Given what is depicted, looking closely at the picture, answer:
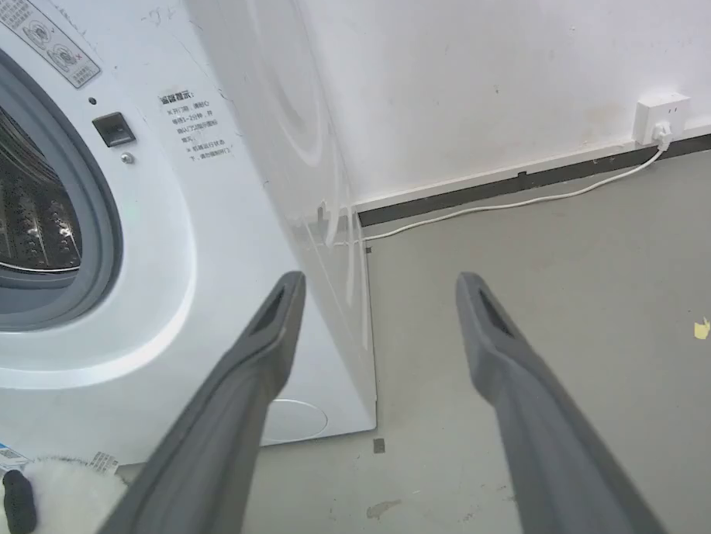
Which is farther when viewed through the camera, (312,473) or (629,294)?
(629,294)

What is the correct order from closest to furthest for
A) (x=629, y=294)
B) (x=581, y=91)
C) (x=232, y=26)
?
(x=232, y=26) < (x=629, y=294) < (x=581, y=91)

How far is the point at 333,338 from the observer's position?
16.22 inches

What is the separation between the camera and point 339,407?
0.50m

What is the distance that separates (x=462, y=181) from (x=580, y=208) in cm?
27.1

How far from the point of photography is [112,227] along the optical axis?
35.0 cm

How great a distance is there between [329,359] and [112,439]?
14.29 inches

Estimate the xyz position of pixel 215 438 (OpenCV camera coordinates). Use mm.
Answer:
(-26, 31, 69)

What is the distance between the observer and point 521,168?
0.91m

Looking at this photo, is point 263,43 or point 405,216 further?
point 405,216

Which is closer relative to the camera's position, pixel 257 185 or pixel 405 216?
pixel 257 185

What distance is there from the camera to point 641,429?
0.47 m

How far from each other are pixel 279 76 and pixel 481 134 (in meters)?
0.57

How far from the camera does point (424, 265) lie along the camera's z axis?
0.83 meters

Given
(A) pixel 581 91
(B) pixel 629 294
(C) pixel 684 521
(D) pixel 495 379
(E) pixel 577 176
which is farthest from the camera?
(E) pixel 577 176

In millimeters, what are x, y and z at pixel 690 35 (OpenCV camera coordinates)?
(690, -479, 758)

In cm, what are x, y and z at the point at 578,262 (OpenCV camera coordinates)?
(43.1, -1.0, 71.8)

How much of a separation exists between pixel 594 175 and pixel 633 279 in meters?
0.36

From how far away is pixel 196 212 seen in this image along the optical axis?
0.32 metres

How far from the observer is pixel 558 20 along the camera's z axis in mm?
740

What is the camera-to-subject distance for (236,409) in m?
0.07

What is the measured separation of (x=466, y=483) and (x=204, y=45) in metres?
0.54

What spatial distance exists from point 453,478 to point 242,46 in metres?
0.54
